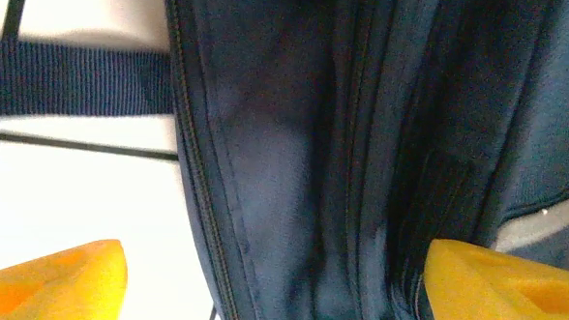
How far does the arm still need to advance before the fingertips are even with the dark strap near (58, 78) in cm? Roughly is fine.
4 cm

In the wrist view, how should the gripper be shifted to sit in line with the dark strap near (58, 78) in cm? Roughly is fine.
left 7 cm, up 3 cm

